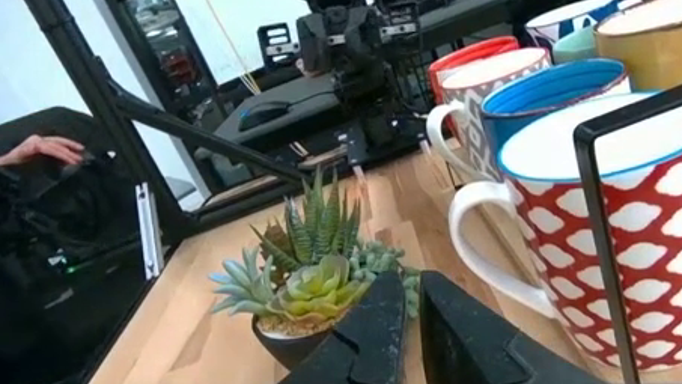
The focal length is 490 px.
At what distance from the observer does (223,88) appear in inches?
141.60

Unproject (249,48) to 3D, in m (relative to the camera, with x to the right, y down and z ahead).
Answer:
(-0.636, -0.997, 3.479)

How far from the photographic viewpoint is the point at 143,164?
2.529ft

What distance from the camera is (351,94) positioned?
71.0 centimetres

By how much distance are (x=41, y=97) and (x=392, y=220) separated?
2698 mm

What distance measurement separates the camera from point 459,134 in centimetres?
39.0

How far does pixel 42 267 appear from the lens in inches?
32.91

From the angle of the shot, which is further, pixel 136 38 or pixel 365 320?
pixel 136 38

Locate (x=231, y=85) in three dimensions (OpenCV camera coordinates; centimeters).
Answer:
(-78.5, -76.7, 358.4)

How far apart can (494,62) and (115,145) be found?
1.965 ft

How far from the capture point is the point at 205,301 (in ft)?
1.83

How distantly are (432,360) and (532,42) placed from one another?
451 millimetres

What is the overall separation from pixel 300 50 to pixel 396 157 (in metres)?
0.25

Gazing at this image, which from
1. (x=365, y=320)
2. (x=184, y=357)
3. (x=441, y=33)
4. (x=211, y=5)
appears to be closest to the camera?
(x=365, y=320)

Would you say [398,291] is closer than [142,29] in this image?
Yes

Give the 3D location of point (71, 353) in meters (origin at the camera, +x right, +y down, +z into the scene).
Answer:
(-0.686, 0.412, 1.258)

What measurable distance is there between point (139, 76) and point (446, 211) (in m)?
3.54

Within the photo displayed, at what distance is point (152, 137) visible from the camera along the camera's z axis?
78.4 centimetres

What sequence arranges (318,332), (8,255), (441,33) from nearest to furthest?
(318,332) < (8,255) < (441,33)

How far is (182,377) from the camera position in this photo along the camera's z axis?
435 mm

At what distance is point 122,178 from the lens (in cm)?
170.5

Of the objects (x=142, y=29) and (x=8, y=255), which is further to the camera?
(x=142, y=29)

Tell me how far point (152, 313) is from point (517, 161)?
0.51m
